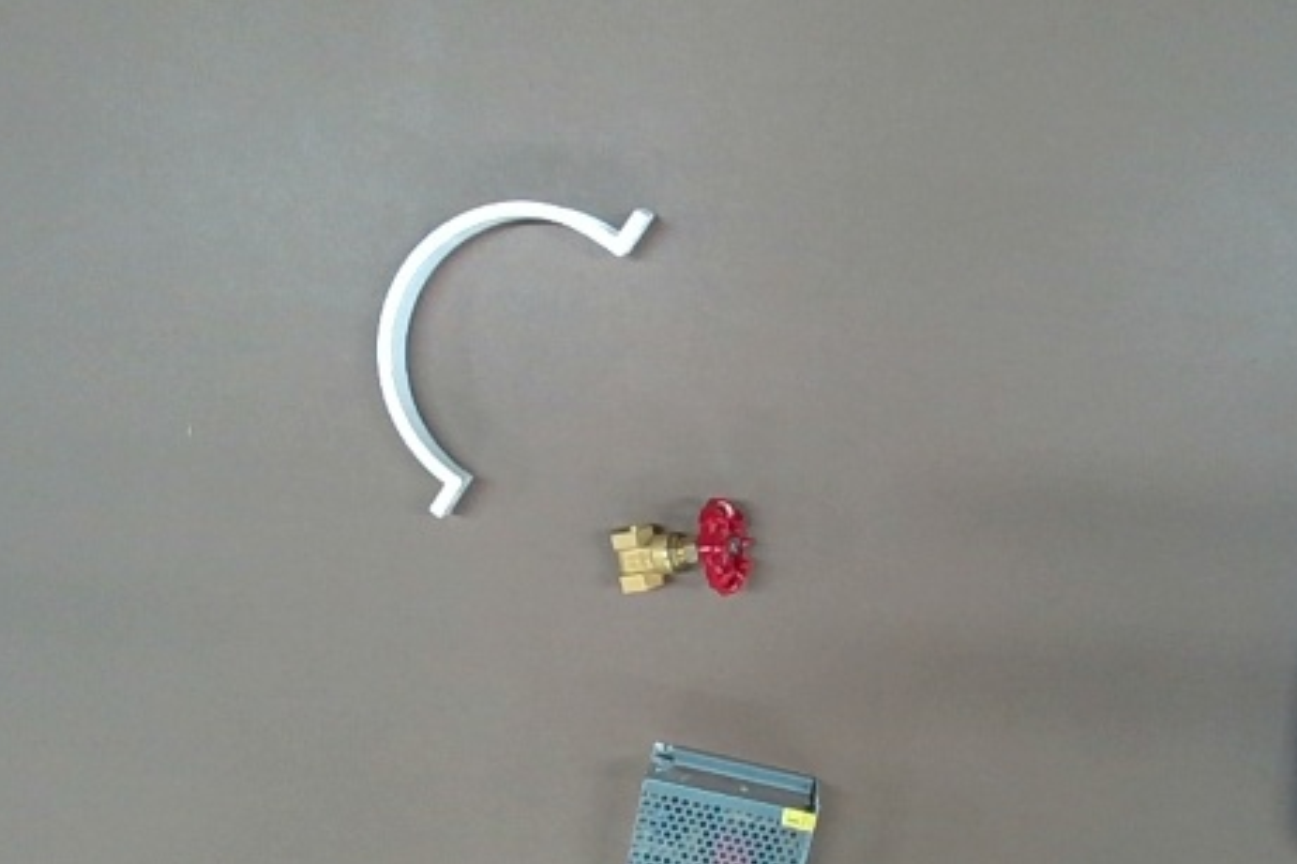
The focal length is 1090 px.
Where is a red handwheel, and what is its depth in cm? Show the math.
Pixel: (721, 538)
Opposite edges: (725, 502), (725, 595)
Size in pixels = 595 - 502 = 93 px
Actual size ~ 4.9 cm
Depth = focal length * actual size / size in pixels = 1090 * 4.9 / 93 = 57.4 cm
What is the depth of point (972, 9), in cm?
55.3
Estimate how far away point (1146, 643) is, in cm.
61.6
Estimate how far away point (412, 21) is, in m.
0.565
